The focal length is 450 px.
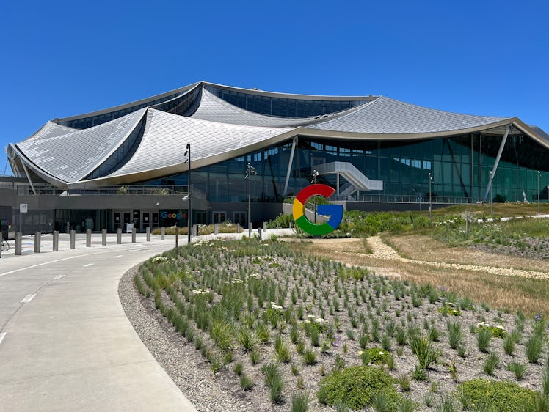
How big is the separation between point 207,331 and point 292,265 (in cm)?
958

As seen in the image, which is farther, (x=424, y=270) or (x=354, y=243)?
(x=354, y=243)

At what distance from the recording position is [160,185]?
188ft

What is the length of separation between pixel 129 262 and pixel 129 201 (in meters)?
34.2

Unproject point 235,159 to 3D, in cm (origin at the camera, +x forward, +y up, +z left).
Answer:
(6200, 639, 528)

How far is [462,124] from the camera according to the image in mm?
73812

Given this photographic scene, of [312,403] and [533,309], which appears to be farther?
[533,309]

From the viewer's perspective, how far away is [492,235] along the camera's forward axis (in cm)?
2633

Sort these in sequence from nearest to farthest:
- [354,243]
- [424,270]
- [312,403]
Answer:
1. [312,403]
2. [424,270]
3. [354,243]

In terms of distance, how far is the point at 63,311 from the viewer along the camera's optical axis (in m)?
9.88

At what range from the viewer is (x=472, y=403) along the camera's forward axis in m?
4.89

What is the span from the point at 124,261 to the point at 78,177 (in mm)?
41039

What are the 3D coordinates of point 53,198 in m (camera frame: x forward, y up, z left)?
(53.53, 0.91, 26.18)

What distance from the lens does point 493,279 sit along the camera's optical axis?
48.3ft

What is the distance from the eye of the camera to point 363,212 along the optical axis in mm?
51281

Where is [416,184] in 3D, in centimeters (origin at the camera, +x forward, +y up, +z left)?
(7175, 343, -2252)

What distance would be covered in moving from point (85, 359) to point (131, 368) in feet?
2.73

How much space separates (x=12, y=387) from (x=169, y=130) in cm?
6558

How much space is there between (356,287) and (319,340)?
4.61 meters

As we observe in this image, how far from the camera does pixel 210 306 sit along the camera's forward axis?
394 inches

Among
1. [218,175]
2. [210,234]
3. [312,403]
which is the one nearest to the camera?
[312,403]

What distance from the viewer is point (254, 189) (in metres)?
63.2

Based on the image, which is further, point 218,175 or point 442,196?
point 442,196
